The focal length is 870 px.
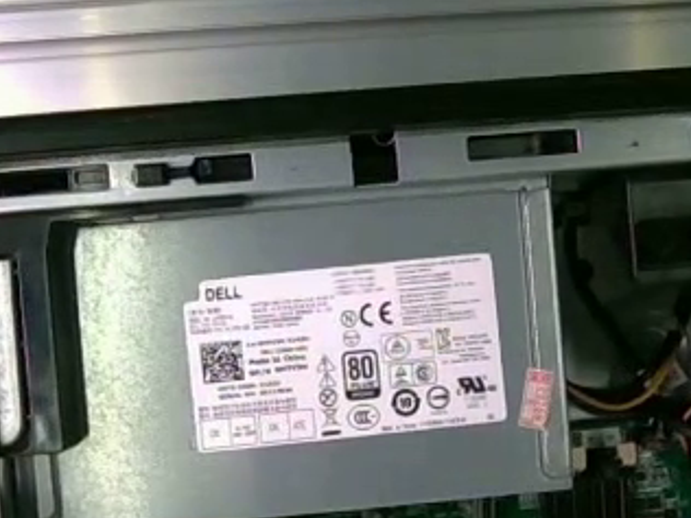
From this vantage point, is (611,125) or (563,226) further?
(563,226)

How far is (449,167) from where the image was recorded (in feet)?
0.69

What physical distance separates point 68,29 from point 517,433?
267mm

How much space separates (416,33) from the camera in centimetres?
37.8

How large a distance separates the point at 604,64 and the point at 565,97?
0.18m

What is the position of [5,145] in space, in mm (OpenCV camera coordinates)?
(-79, -26, 204)

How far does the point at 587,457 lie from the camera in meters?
0.35

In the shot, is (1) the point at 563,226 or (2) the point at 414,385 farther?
(1) the point at 563,226

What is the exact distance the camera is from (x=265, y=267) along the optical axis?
8.47 inches

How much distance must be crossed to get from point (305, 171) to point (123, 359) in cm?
6.4

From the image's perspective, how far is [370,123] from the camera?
0.21 meters

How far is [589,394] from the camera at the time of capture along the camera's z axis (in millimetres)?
348

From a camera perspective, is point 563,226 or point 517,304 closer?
point 517,304

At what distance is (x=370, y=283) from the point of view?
0.708 ft

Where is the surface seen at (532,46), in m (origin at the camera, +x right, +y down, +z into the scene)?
(0.081, -0.091, 0.378)

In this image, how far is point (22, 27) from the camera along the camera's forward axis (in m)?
0.37

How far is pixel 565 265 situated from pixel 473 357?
0.17 metres

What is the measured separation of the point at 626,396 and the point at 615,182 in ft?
0.41

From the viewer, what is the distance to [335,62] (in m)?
0.38

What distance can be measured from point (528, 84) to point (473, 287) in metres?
0.05

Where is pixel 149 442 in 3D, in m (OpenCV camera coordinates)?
(-0.048, 0.045, 0.212)
